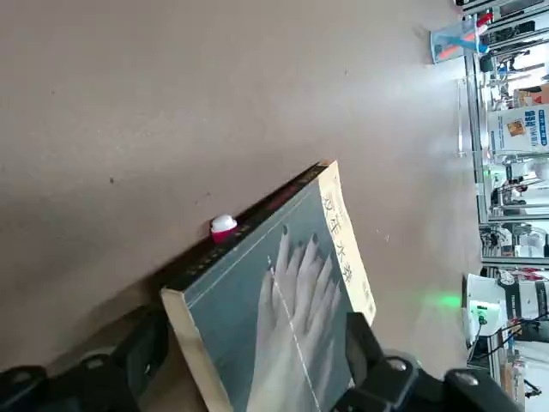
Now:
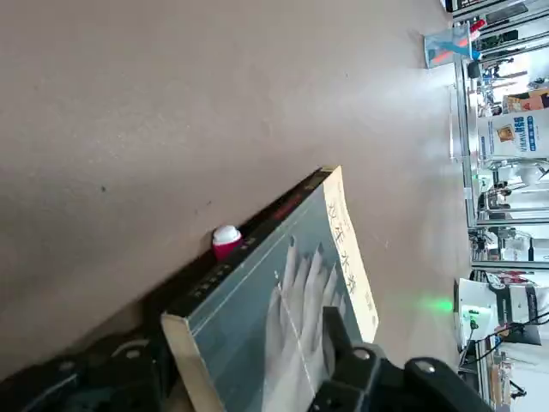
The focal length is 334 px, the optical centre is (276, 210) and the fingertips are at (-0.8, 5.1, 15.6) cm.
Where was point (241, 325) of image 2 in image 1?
[234, 302]
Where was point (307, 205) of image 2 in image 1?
[301, 197]
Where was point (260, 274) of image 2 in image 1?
[253, 258]
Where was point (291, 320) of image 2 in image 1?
[283, 302]
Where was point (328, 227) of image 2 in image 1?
[324, 218]
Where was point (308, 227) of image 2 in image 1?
[302, 218]
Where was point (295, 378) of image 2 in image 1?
[288, 354]
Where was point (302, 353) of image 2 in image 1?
[294, 332]
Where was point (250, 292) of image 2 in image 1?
[244, 273]
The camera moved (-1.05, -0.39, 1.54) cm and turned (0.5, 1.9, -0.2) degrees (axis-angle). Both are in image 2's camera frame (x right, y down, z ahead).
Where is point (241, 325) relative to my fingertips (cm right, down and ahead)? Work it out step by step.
Same point in image 1: (234, 302)
Lens distortion: small
With the camera's turn undone = (234, 302) rotated by (-0.5, -1.9, 0.2) degrees = (222, 305)
Disparity in y = 305 - 325 = -20 px
Pixels from centre = 305 - 210 = 95 px
Depth = (focal length · move down - pixels from centre · move ahead) / disparity = (334 · (-0.39) - 95 · 1.54) / (-20) = (-130.26 - 146.3) / (-20) = -276.56 / (-20) = 13.8 cm
Right of the camera = (x - centre x) · depth / focal length = (241 - 276) · 13.8 / 334 = -1.4 cm
Down from the camera = (y - centre y) · depth / focal length = (325 - 210) · 13.8 / 334 = 4.8 cm
From the fingertips = (right, down, depth) - fingertips = (-1.4, 4.8, 13.8) - (-0.8, 5.1, 15.6) = (-0.6, -0.3, -1.8) cm
Between the fingers? yes
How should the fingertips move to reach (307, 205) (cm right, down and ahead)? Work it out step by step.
Same point in image 1: (301, 197)
Lens distortion: small
With the camera's turn undone = (301, 197) rotated by (-0.5, -1.9, 0.2) degrees = (290, 200)
Disparity in x = 290 - 307 = -17 px
Pixels from centre = 290 - 276 = 14 px
Depth = (focal length · move right - pixels from centre · move ahead) / disparity = (334 · (-1.05) - 14 · 1.54) / (-17) = (-350.7 - 21.56) / (-17) = -372.26 / (-17) = 21.9 cm
Right of the camera = (x - centre x) · depth / focal length = (307 - 276) · 21.9 / 334 = 2.0 cm
Down from the camera = (y - centre y) · depth / focal length = (205 - 210) · 21.9 / 334 = -0.3 cm
From the fingertips = (right, down, depth) - fingertips = (2.0, -0.3, 21.9) - (-0.8, 5.1, 15.6) = (2.8, -5.4, 6.3) cm
Between the fingers? no
